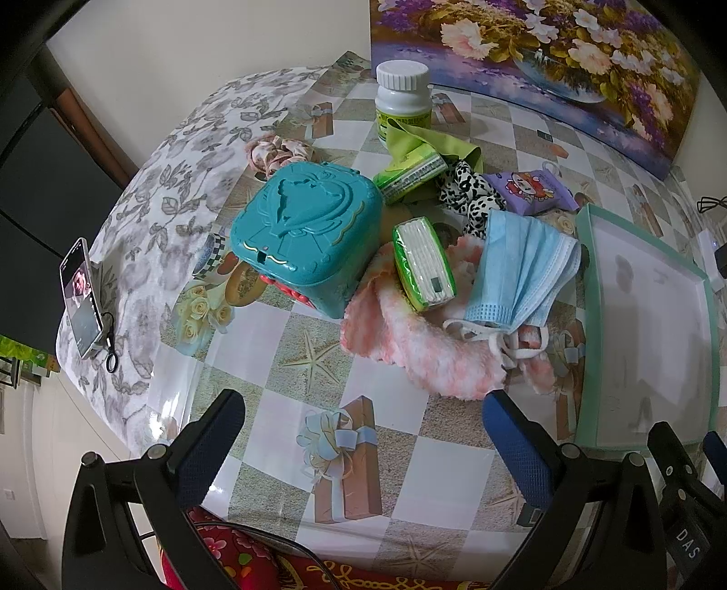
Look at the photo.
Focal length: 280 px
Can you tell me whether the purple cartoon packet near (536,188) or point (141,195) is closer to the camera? the purple cartoon packet near (536,188)
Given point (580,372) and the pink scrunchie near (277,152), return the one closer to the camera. point (580,372)
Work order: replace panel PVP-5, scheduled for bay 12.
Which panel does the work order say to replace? The work order says to replace panel PVP-5.
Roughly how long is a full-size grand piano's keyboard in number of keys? 88 keys
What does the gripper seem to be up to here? It seems to be getting ready to pick up or sort the items piled on the table.
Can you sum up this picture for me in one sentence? The picture shows a gripper above a patterned table holding a cluster of household items, with a floral picture behind them.
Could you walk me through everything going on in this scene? A two-fingered gripper hovers over a table with a checked, patterned cover, where a teal box, a white-capped bottle, small green packs, a blue face mask and some soft fabric items are gathered. A white panel with a green rim lies on the right, and a phone stands at the table's left edge. A colourful flower picture leans at the back.
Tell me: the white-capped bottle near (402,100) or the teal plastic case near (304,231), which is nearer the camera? the teal plastic case
